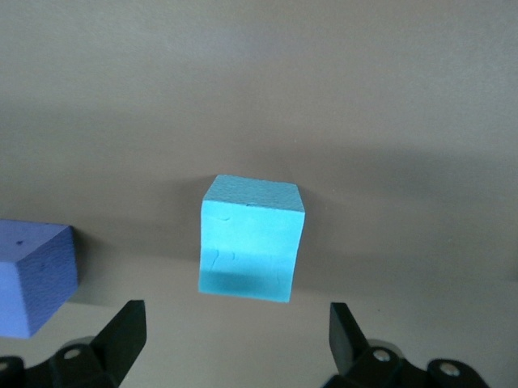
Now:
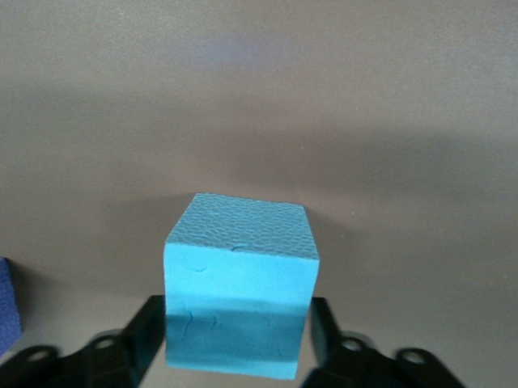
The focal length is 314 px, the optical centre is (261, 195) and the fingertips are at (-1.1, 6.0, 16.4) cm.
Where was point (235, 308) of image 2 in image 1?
[248, 247]
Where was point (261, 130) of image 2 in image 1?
[265, 128]
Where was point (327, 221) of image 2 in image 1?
[313, 195]
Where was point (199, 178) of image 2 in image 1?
[220, 163]
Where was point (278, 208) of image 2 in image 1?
[277, 185]
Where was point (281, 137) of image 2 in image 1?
[280, 133]
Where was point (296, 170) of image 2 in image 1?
[291, 157]
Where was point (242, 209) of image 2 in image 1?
[252, 185]
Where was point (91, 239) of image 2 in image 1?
[138, 210]
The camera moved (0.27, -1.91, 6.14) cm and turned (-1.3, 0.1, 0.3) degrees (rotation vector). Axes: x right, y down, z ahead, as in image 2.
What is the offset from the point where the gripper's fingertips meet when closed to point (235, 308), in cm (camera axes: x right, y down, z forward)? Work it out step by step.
Match in image 1: (248, 247)
Lens distortion: small
Corrected for the turn = (248, 247) rotated by (1.3, -0.1, -0.3) degrees = (248, 240)
Disparity in y = 240 - 308 = -68 px
Pixels from centre = 240 - 195 = 45 px
Depth = (focal length × move down - pixels from centre × move ahead) / disparity = (314 × (-1.91) - 45 × 6.14) / (-68) = (-599.74 - 276.3) / (-68) = -876.04 / (-68) = 12.9 cm
Right of the camera = (x - centre x) × depth / focal length = (235 - 261) × 12.9 / 314 = -1.1 cm
Down from the camera = (y - centre y) × depth / focal length = (308 - 195) × 12.9 / 314 = 4.6 cm
From the fingertips = (right, down, depth) - fingertips = (-1.1, 4.6, 12.9) - (-1.1, 6.0, 16.4) = (0.0, -1.4, -3.5) cm
Between the fingers? maybe
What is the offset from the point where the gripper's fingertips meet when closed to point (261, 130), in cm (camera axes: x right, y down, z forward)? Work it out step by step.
Match in image 1: (265, 128)
Lens distortion: small, but the point shifts too little to triangulate reliably
Depth by eye ≈ 16.0 cm
Right of the camera = (x - centre x) × depth / focal length = (261 - 261) × 16.0 / 314 = 0.0 cm
Down from the camera = (y - centre y) × depth / focal length = (130 - 195) × 16.0 / 314 = -3.3 cm
From the fingertips = (right, down, depth) - fingertips = (0.0, -3.3, 16.0) - (-1.1, 6.0, 16.4) = (1.1, -9.3, -0.4) cm
Between the fingers? no
